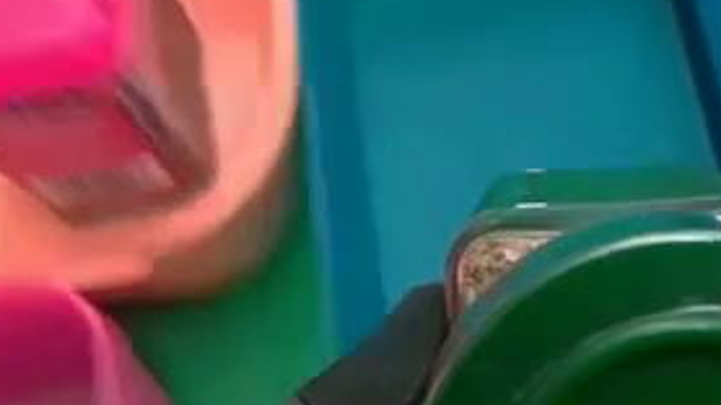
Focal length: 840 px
Measured from the camera, the spot at pixel (517, 323) is 63 millimetres away.
The z-distance from the camera to the spot at pixel (577, 58) is 273 millimetres.
In this image, the depth of the spot at pixel (221, 68) is roughly 278 millimetres.
The range from the camera to the spot at pixel (278, 102) is 185 millimetres.
The scene depth at the spot at pixel (641, 120) is 260 millimetres.
The spot at pixel (330, 216) has a depth from the camera of 205 millimetres.
The camera sees the spot at pixel (421, 333) at a depth of 93 millimetres.
